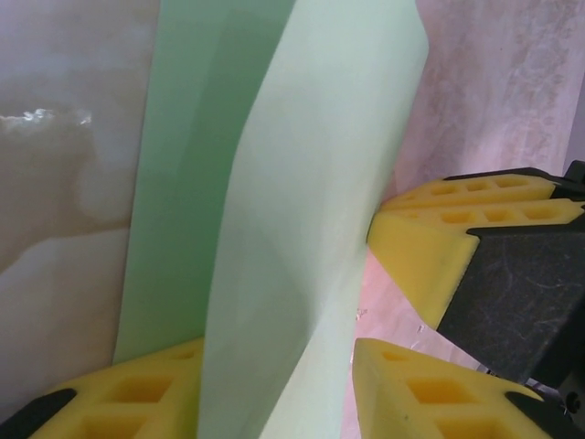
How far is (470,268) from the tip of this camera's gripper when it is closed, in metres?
0.054

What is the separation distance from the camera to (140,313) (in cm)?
7.7

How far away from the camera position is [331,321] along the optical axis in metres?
0.123

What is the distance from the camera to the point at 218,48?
77 millimetres

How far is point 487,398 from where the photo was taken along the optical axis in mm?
62

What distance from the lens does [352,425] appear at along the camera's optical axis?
0.560 ft

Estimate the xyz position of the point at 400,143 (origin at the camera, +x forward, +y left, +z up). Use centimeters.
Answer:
(14.2, -4.5, 3.1)

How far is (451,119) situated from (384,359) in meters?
0.139

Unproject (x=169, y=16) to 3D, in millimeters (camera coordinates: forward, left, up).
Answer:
(68, 22, 39)

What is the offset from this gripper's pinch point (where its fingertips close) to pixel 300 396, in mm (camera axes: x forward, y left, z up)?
(27, -4, -24)

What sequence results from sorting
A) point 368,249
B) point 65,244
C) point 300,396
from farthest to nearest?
point 368,249 → point 300,396 → point 65,244

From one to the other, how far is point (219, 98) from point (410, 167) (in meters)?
0.102

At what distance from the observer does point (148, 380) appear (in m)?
0.070

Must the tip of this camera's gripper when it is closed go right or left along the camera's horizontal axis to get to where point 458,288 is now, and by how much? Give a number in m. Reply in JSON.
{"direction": "right", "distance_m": 0.048}

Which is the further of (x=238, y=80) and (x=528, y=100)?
(x=528, y=100)

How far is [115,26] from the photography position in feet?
0.202

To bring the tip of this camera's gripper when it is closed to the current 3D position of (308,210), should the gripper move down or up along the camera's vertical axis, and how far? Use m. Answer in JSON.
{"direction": "up", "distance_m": 0.037}

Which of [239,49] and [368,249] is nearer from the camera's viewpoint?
[239,49]

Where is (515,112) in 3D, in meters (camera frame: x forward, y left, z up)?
(0.254, -0.163, 0.079)

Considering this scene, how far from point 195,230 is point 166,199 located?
0.41 inches

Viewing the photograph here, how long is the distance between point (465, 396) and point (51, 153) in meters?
0.085

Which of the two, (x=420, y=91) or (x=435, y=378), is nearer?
(x=435, y=378)

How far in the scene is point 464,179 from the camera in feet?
0.444

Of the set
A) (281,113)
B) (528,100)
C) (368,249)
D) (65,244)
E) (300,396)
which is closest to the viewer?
(65,244)

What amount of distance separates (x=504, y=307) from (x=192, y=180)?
3.51 inches

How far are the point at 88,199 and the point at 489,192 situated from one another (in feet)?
0.383

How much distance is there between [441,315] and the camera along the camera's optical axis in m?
0.107
